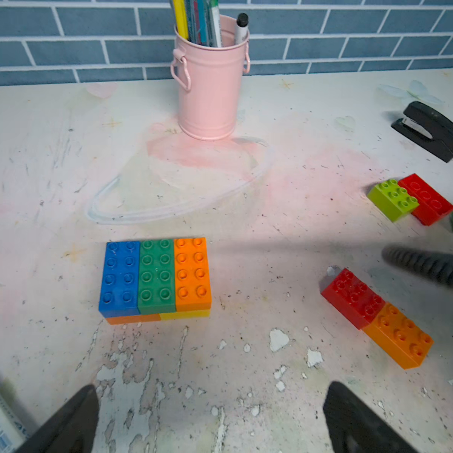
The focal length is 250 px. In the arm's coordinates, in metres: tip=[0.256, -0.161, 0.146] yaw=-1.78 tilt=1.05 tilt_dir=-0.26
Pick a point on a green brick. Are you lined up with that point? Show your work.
Green brick: pixel (156, 291)
Spot straight below the gripper: (195, 404)
Error right in the picture ≈ -0.040 m
Error up in the picture ≈ 0.077 m
Picture right, in the arm's axes = (cos(yaw), sin(yaw)) = (cos(-1.78), sin(-1.78)) = (-0.208, -0.978)
Picture up, in the arm's axes = (-sin(yaw), cos(yaw)) = (0.978, -0.208)
Move = error right × picture right + error up × picture up = -0.040 × (-0.208, -0.978) + 0.077 × (0.978, -0.208) = (0.084, 0.023) m
Goal = tip + move = (0.256, -0.161) + (0.084, 0.023) = (0.340, -0.138) m
Distance to move = √(0.084² + 0.023²) = 0.087 m
Lined up (within 0.02 m)? 0.087 ≥ 0.02, so no
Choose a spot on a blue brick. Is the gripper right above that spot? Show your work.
Blue brick: pixel (120, 274)
Spot straight below the gripper: (195, 404)
Error right in the picture ≈ -0.073 m
Error up in the picture ≈ 0.092 m
Picture right, in the arm's axes = (cos(yaw), sin(yaw)) = (cos(-1.78), sin(-1.78)) = (-0.208, -0.978)
Picture up, in the arm's axes = (-sin(yaw), cos(yaw)) = (0.978, -0.208)
Move = error right × picture right + error up × picture up = -0.073 × (-0.208, -0.978) + 0.092 × (0.978, -0.208) = (0.105, 0.052) m
Goal = tip + move = (0.256, -0.161) + (0.105, 0.052) = (0.361, -0.109) m
Distance to move = √(0.105² + 0.052²) = 0.117 m
Lined up (within 0.02 m)? 0.117 ≥ 0.02, so no
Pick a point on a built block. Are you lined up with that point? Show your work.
Built block: pixel (359, 304)
Spot straight below the gripper: (195, 404)
Error right in the picture ≈ 0.154 m
Error up in the picture ≈ 0.077 m
Picture right, in the arm's axes = (cos(yaw), sin(yaw)) = (cos(-1.78), sin(-1.78)) = (-0.208, -0.978)
Picture up, in the arm's axes = (-sin(yaw), cos(yaw)) = (0.978, -0.208)
Move = error right × picture right + error up × picture up = 0.154 × (-0.208, -0.978) + 0.077 × (0.978, -0.208) = (0.043, -0.167) m
Goal = tip + move = (0.256, -0.161) + (0.043, -0.167) = (0.299, -0.328) m
Distance to move = √(0.043² + (-0.167)²) = 0.172 m
Lined up (within 0.02 m)? 0.172 ≥ 0.02, so no
